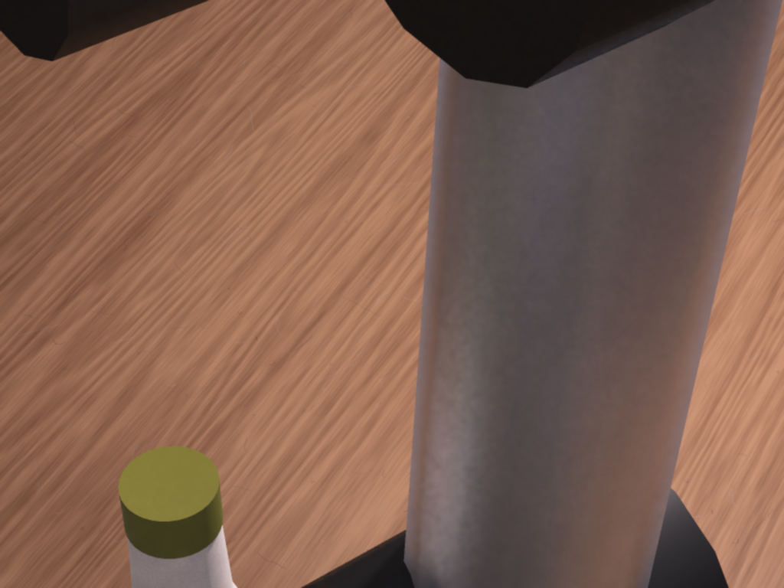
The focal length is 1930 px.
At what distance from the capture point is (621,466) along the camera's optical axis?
1.775 ft

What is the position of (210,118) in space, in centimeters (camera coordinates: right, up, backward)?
(-10.2, 9.9, -108.6)

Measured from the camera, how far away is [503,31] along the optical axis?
406 millimetres

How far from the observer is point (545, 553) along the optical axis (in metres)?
0.565

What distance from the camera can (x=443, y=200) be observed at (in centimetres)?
49.9

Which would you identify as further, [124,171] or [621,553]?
[124,171]

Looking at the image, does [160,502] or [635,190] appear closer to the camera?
[635,190]

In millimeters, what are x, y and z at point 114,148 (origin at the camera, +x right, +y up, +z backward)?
(-153, 80, -1066)

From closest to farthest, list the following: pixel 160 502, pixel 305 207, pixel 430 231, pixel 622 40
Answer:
pixel 622 40, pixel 430 231, pixel 160 502, pixel 305 207

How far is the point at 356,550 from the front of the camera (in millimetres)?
853

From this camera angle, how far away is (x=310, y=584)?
650 mm

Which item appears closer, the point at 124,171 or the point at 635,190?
the point at 635,190

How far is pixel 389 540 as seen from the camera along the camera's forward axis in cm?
66.7

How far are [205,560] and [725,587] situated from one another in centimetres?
18.1

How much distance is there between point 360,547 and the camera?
2.804 feet

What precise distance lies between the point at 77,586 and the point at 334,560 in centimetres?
11.2

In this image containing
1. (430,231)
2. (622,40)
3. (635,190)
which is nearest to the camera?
(622,40)

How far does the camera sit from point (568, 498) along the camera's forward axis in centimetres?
54.6

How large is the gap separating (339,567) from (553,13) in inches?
12.33

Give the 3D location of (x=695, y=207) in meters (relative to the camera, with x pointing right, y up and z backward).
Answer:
(0.074, 0.021, -0.473)

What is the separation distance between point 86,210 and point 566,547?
52.5 centimetres

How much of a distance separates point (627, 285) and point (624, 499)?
9.4 cm
